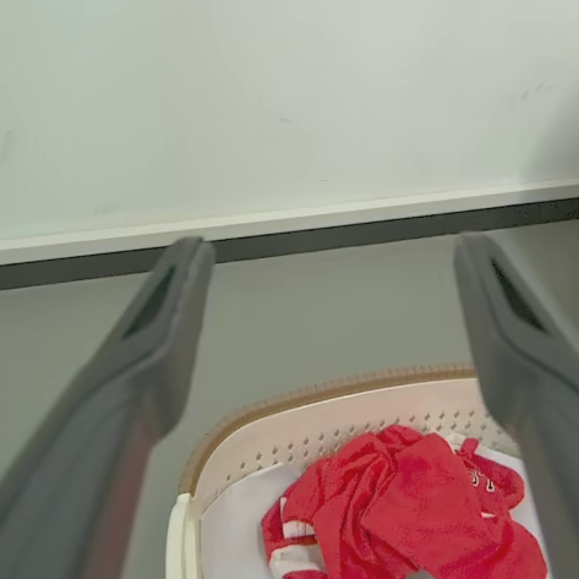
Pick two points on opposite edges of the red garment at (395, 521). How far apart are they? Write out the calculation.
Physical span ~ 17.4 cm
Edge pixels: (262, 532), (508, 513)
Span in the image = sqrt((508 - 262)**2 + (532 - 513)**2) = 247 px
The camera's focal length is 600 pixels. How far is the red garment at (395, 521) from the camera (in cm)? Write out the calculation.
Distance = focal length * physical span / span in the image = 600 * 17.4 / 247 = 42.3 cm
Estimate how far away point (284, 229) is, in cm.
73.4
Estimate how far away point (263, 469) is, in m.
0.46
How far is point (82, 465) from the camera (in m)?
0.06
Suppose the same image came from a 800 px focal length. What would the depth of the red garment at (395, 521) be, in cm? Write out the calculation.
Distance = focal length * physical span / span in the image = 800 * 17.4 / 247 = 56.4 cm
